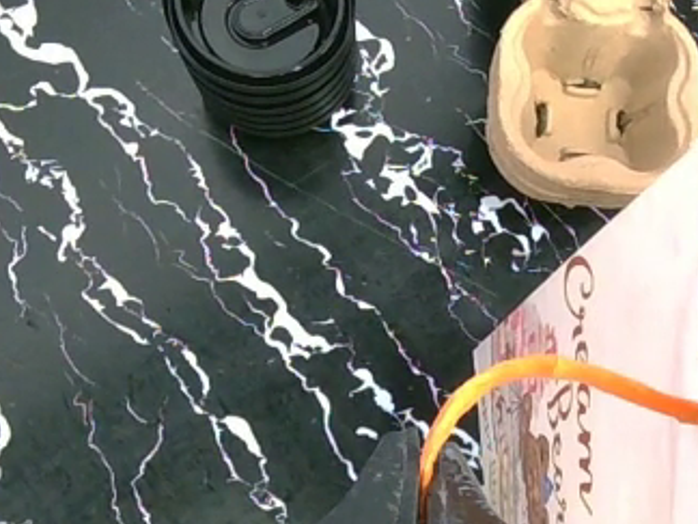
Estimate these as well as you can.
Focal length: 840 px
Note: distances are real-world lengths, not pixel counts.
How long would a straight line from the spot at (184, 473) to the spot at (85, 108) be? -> Approximately 20.7 centimeters
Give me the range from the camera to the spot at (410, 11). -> Approximately 50.7 centimeters
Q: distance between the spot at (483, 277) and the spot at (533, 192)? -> Approximately 5.9 centimeters
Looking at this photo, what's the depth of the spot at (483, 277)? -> Approximately 46.4 centimeters
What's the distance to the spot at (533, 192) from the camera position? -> Approximately 42.9 centimeters
